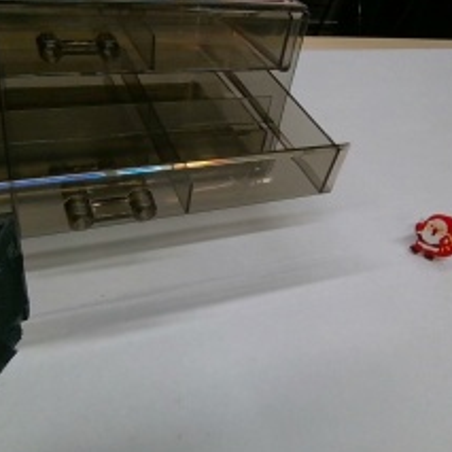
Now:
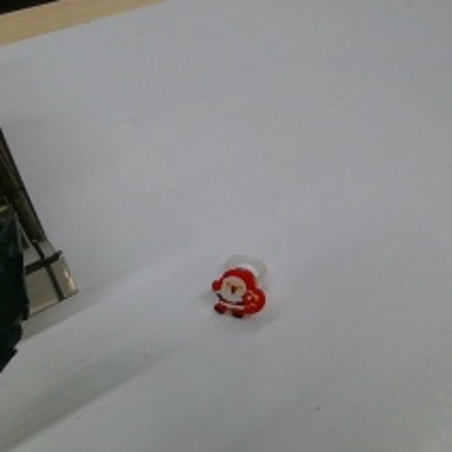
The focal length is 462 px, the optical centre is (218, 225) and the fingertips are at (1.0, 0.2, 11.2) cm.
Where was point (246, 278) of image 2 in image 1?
[449, 223]
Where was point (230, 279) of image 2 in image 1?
[434, 221]
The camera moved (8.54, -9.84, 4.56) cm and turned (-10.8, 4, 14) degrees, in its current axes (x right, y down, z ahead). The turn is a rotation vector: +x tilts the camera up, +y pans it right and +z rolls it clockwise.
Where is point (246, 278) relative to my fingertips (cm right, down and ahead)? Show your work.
Same point in image 1: (449, 223)
Lens distortion: small
Without the rotation = (449, 223) rotated by (10.8, -4, -14) degrees = (398, 85)
Parallax in y = 85 - 278 = -193 px
Pixels from centre = 85 - 225 = -140 px
Depth = (focal length * move down - pixels from centre * move ahead) / parallax = (462 * (-9.84) - (-140) * 4.56) / (-193) = (-4546.08 - (-638.4)) / (-193) = -3907.68 / (-193) = 20.2 cm
Right of the camera = (x - centre x) * depth / focal length = (246 - 218) * 20.2 / 462 = 1.2 cm
Down from the camera = (y - centre y) * depth / focal length = (278 - 225) * 20.2 / 462 = 2.3 cm
Offset = (right, down, depth) - fingertips = (1.2, 2.3, 20.2) - (1.0, 0.2, 11.2) = (0.2, 2.1, 9.0) cm
Between the fingers? no
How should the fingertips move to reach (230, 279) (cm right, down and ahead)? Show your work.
Same point in image 1: (434, 221)
Lens distortion: small
Without the rotation = (434, 221) rotated by (10.8, -4, -14) degrees = (384, 86)
Parallax in y = 86 - 279 = -193 px
Pixels from centre = 86 - 225 = -139 px
Depth = (focal length * move down - pixels from centre * move ahead) / parallax = (462 * (-9.84) - (-139) * 4.56) / (-193) = (-4546.08 - (-633.84)) / (-193) = -3912.24 / (-193) = 20.3 cm
Right of the camera = (x - centre x) * depth / focal length = (230 - 218) * 20.3 / 462 = 0.5 cm
Down from the camera = (y - centre y) * depth / focal length = (279 - 225) * 20.3 / 462 = 2.4 cm
Offset = (right, down, depth) - fingertips = (0.5, 2.4, 20.3) - (1.0, 0.2, 11.2) = (-0.5, 2.2, 9.1) cm
Between the fingers? no
